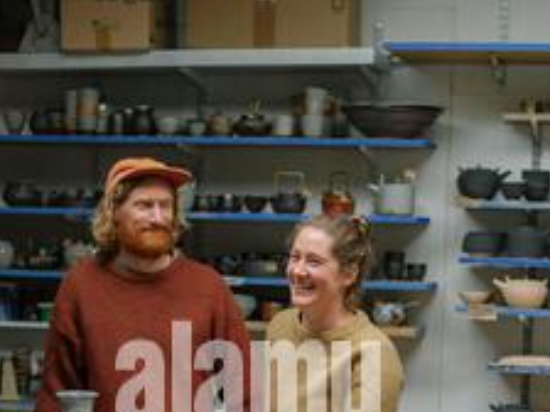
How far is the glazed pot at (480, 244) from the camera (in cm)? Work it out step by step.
Edge pixels: (462, 243), (503, 243)
Actual size ≈ 15.2 cm
Size in the image = 503 - 462 = 41 px
Focal length ≈ 1410 px
Distance from the camera = focal length · actual size / size in the image = 1410 · 15.2 / 41 = 522.7 cm
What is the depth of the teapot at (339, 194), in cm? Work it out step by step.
Edge pixels: (336, 172), (336, 217)
Actual size ≈ 16.7 cm
Size in the image = 217 - 172 = 45 px
Distance from the camera = focal length · actual size / size in the image = 1410 · 16.7 / 45 = 523.3 cm
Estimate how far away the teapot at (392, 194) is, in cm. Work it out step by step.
Edge pixels: (369, 189), (415, 189)
Actual size ≈ 17.0 cm
Size in the image = 415 - 369 = 46 px
Distance from the camera = focal length · actual size / size in the image = 1410 · 17.0 / 46 = 521.1 cm
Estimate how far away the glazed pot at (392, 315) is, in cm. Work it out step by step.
Edge pixels: (371, 313), (408, 313)
Actual size ≈ 13.9 cm
Size in the image = 408 - 371 = 37 px
Distance from the camera = focal length · actual size / size in the image = 1410 · 13.9 / 37 = 529.7 cm
